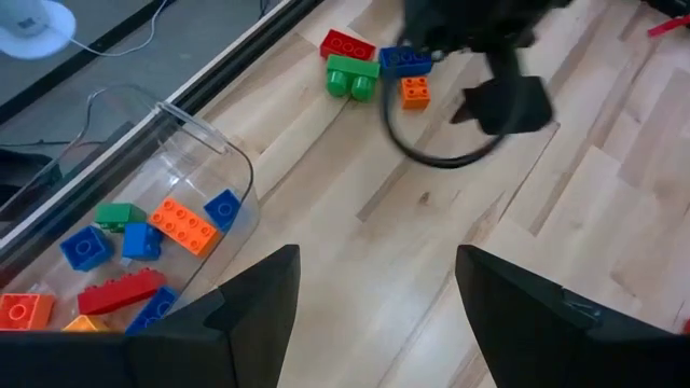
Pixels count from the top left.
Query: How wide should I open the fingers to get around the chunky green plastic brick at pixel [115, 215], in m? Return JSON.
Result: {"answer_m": 0.027}
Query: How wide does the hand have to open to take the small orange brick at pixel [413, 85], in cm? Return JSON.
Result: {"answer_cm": 3.3}
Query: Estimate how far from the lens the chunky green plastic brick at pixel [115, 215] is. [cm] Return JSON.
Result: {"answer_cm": 33.3}
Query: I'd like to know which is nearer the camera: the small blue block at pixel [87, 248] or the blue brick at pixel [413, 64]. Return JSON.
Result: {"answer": "small blue block"}
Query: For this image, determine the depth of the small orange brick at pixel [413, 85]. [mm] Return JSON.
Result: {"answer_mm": 427}
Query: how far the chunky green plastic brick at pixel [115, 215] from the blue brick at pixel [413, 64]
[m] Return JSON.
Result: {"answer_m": 0.375}
